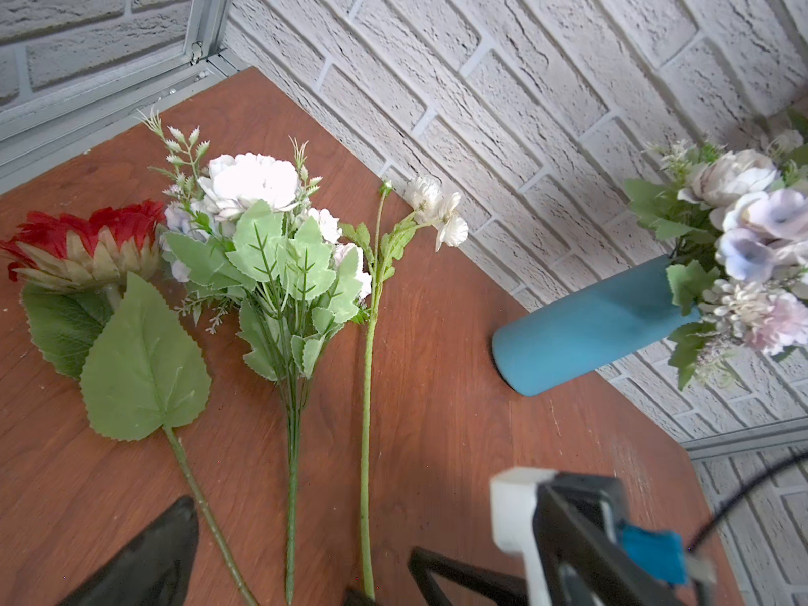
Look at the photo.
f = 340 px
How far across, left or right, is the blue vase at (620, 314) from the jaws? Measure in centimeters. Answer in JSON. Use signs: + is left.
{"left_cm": -27.5}
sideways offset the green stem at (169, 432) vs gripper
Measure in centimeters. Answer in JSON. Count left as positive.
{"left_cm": 12.2}
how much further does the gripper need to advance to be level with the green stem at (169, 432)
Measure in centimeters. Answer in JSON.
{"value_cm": 10.0}
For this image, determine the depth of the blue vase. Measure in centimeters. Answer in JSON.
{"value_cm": 36.4}
